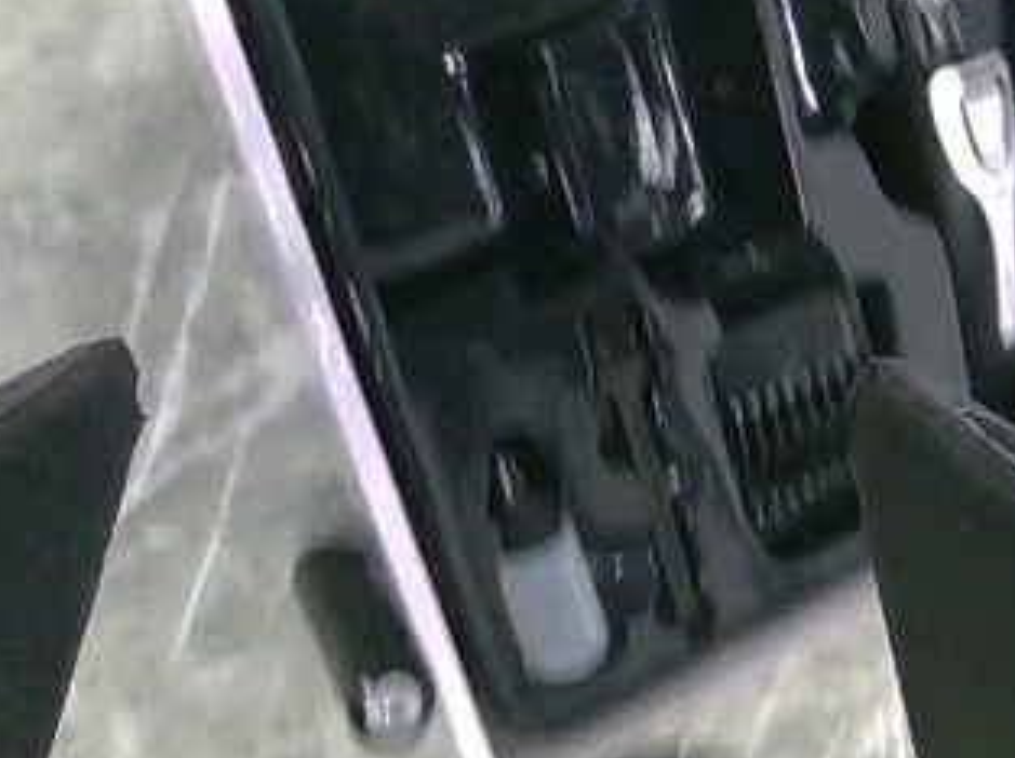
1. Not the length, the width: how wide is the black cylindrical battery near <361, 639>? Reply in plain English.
Measured across, the black cylindrical battery near <361, 639> comes to 1.8 centimeters.
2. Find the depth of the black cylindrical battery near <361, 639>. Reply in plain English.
As far as I can tell, the black cylindrical battery near <361, 639> is 26.7 centimeters from the camera.
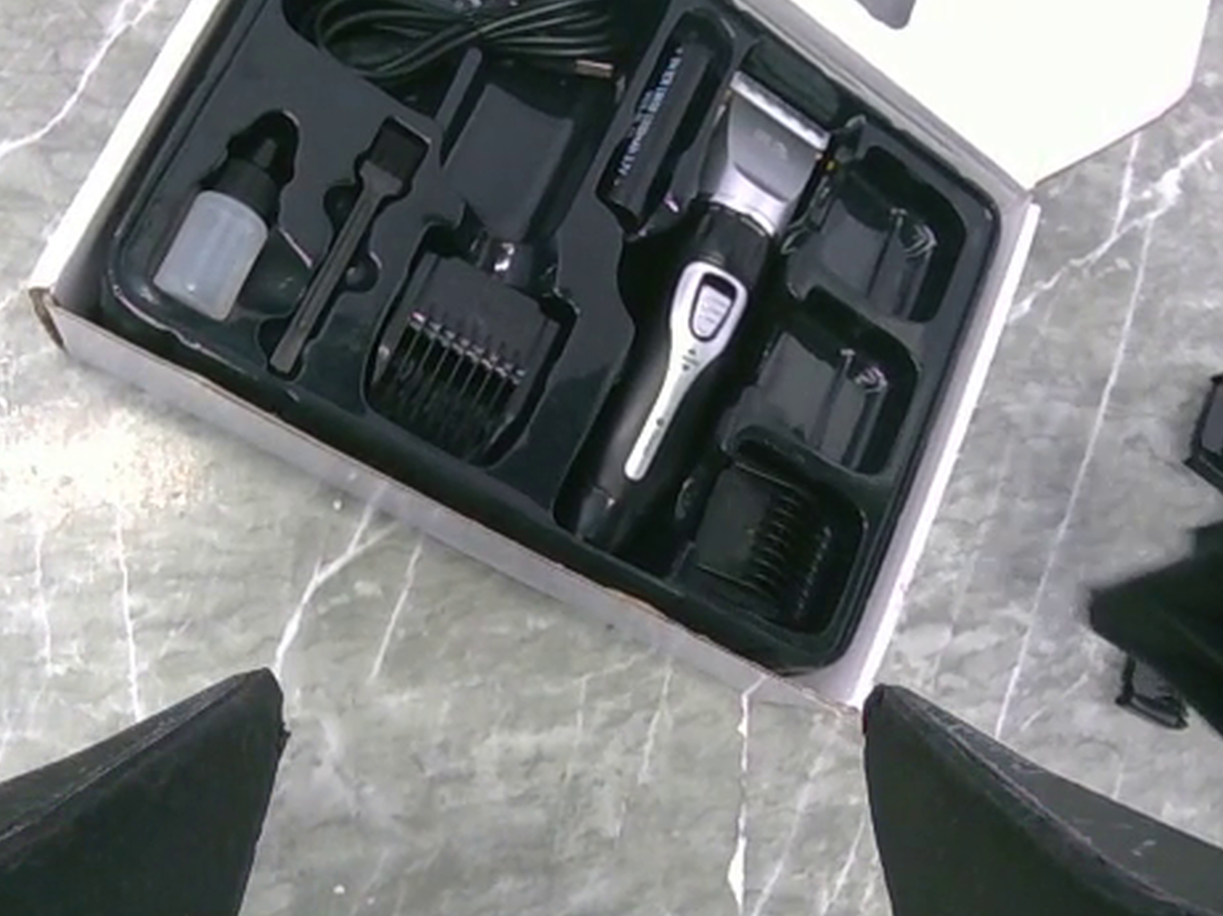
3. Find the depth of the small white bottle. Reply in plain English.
As far as I can tell, the small white bottle is 28.2 centimeters from the camera.
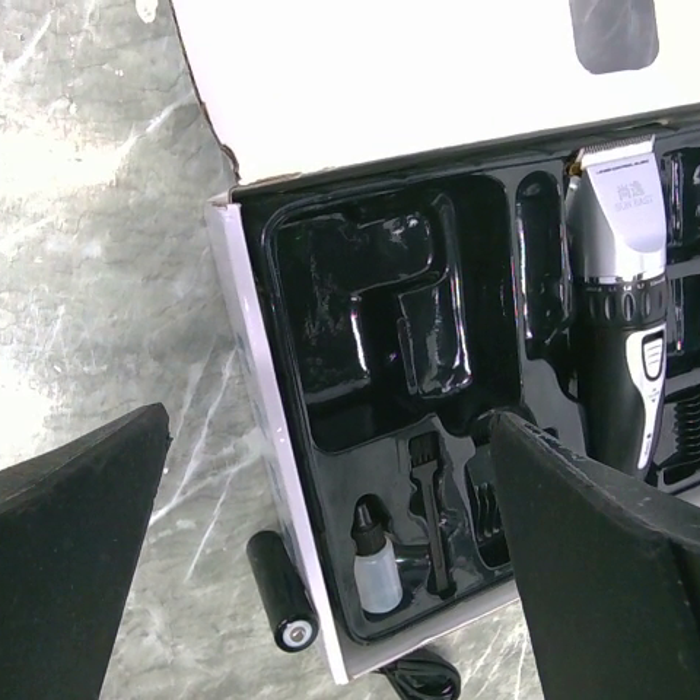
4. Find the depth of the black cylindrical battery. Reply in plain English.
As far as I can tell, the black cylindrical battery is 22.3 centimeters from the camera.
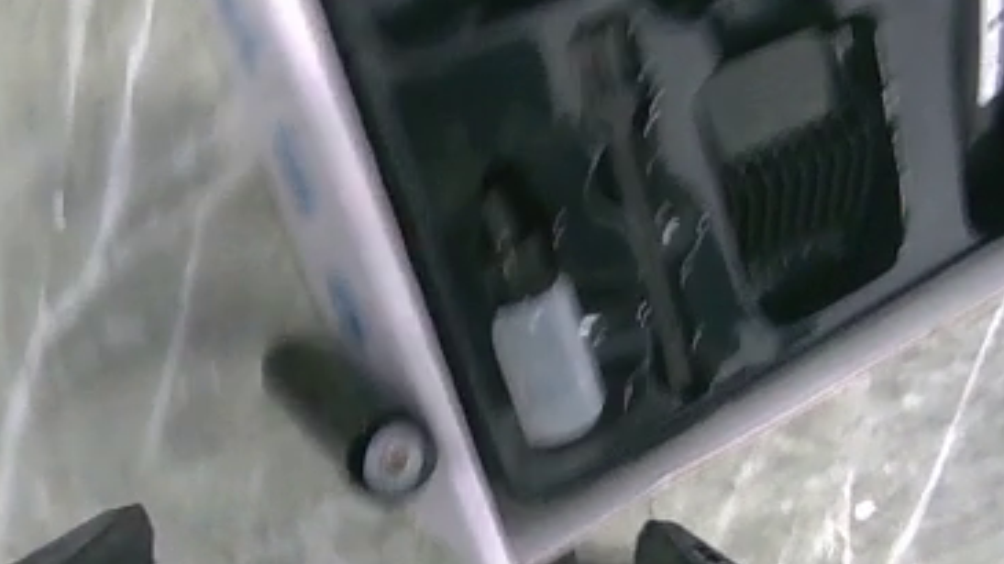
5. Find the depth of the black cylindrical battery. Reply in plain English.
As far as I can tell, the black cylindrical battery is 20.0 centimeters from the camera.
